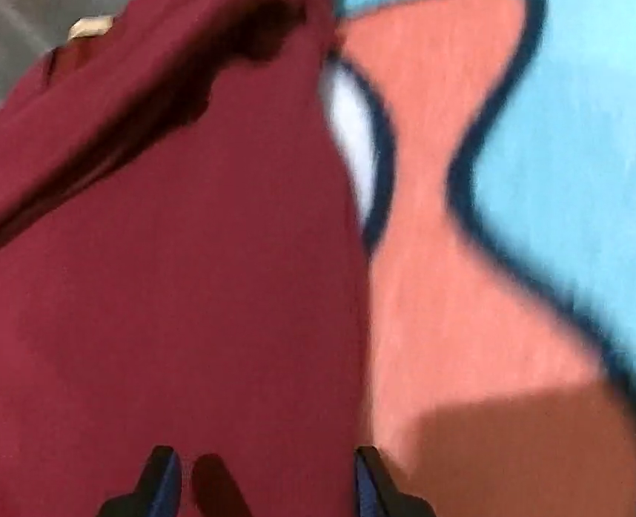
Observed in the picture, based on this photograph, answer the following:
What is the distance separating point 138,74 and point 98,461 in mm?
169

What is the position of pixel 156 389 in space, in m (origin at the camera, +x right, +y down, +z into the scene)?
(-0.056, 0.045, 0.146)

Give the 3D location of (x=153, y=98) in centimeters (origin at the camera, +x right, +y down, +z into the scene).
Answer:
(-7.4, -7.8, 19.5)

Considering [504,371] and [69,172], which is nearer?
[504,371]

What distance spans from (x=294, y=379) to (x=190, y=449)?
0.136 feet

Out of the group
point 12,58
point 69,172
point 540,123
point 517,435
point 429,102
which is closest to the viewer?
point 517,435

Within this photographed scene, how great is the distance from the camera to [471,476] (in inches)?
3.93

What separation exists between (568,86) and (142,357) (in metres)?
0.178

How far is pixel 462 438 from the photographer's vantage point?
105mm

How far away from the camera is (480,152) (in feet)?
0.447

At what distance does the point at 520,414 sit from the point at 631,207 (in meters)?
0.067

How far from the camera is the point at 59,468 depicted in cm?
14.4

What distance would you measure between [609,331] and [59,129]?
25.7 cm

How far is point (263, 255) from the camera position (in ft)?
0.494

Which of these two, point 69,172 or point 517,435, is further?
point 69,172

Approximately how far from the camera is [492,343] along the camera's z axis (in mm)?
113

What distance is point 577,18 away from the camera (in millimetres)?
134

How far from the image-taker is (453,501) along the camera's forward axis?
99mm

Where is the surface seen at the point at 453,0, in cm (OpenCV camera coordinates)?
(6.0, -11.2, 16.7)

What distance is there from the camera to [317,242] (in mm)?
144

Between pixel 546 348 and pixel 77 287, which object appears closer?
pixel 546 348

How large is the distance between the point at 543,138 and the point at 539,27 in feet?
0.174

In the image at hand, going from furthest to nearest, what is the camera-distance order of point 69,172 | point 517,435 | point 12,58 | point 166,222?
point 12,58, point 69,172, point 166,222, point 517,435
